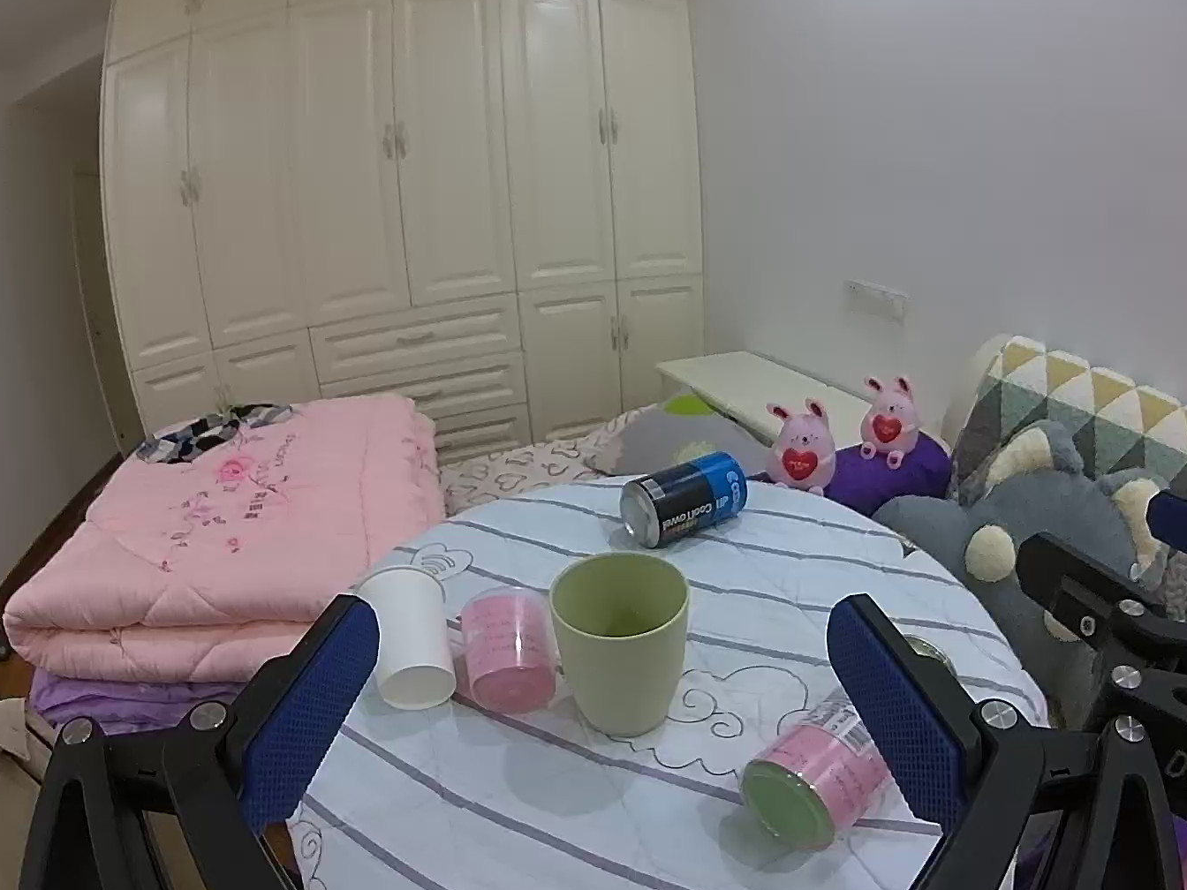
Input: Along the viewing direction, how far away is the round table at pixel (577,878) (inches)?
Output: Looks like 8 in.
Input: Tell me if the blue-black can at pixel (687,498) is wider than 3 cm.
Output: yes
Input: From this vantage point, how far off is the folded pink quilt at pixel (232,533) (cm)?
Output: That's 80 cm.
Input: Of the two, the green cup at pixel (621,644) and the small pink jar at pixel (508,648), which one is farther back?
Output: The small pink jar sits farther back.
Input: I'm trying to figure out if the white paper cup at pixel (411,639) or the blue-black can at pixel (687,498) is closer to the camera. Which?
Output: Looks like the white paper cup.
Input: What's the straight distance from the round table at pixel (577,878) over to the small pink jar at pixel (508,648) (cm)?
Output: It's about 15 cm.
